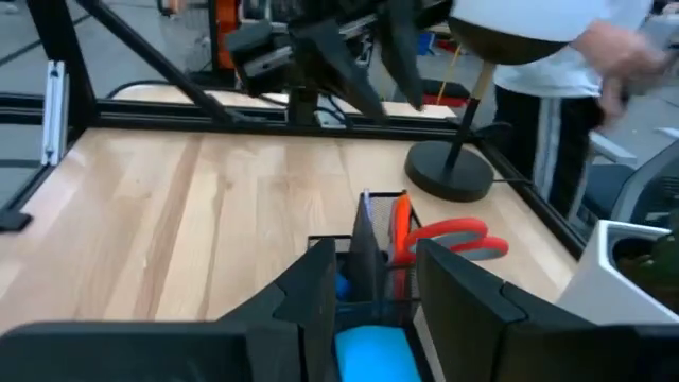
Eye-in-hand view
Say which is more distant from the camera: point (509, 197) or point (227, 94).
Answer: point (227, 94)
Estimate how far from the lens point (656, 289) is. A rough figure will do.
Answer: 0.27 m
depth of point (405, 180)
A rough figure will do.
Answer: 0.58 m
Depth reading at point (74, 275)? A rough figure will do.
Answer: 0.35 m
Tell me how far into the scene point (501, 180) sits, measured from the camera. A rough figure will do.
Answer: 0.59 m
